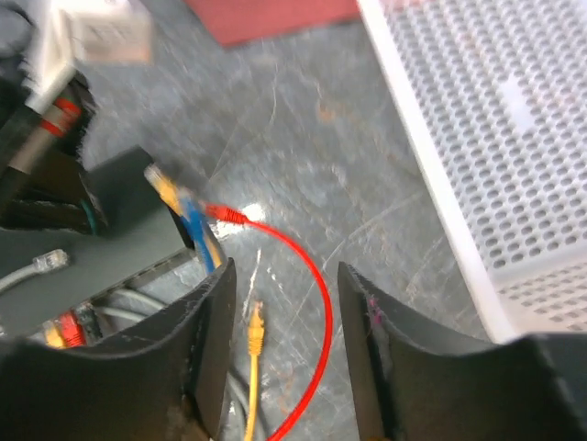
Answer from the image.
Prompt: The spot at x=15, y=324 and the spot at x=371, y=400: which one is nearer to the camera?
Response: the spot at x=371, y=400

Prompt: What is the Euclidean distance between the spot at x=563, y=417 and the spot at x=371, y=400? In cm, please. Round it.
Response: ~6 cm

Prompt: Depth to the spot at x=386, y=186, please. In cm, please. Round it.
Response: ~32 cm

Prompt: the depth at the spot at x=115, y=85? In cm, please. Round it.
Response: ~34 cm

